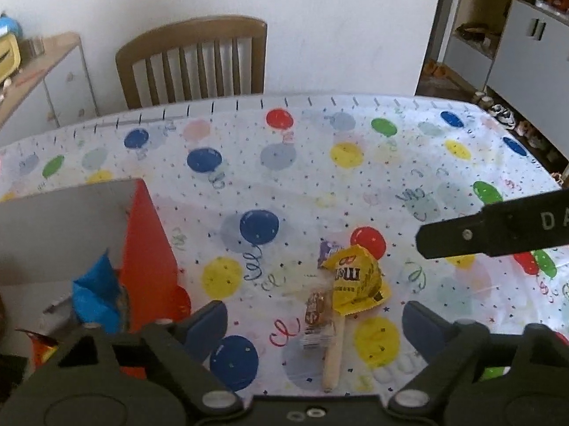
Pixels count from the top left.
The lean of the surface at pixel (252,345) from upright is 90°.
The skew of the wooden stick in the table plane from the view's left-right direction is 80°.
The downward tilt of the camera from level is 47°.
